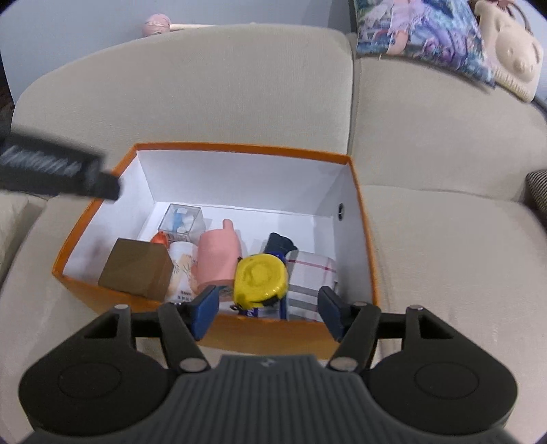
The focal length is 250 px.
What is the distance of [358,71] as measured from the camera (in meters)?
0.391

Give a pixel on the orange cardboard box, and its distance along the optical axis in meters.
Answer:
(219, 328), 0.190 meters

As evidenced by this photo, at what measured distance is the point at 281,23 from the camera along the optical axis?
46.9 cm

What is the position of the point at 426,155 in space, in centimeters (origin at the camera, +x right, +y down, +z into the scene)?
(32.5, -15.7, 44.5)

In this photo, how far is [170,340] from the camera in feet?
0.220

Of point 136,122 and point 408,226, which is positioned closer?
point 408,226

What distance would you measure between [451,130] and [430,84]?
0.354 ft

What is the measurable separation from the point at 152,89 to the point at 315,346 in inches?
19.68

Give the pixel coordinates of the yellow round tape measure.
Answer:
(261, 280)

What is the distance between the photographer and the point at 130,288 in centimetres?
19.9

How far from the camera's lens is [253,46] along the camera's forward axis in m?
0.371

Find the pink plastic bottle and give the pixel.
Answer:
[217,256]

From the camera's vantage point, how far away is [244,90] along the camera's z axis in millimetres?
406

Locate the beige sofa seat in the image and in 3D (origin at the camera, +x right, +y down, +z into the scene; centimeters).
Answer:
[444, 245], at (29.6, 2.5, 36.1)

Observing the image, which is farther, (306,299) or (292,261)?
(292,261)

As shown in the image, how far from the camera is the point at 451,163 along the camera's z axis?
0.446 meters

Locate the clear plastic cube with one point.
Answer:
[181,220]

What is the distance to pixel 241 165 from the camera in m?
0.321

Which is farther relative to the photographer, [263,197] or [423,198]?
[423,198]

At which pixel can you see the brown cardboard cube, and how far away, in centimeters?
(137, 270), 21.2 centimeters

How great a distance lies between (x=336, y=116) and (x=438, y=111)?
223 millimetres

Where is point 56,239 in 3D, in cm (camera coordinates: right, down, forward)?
(-39.2, 1.5, 34.9)

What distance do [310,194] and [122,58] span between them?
47.1 centimetres
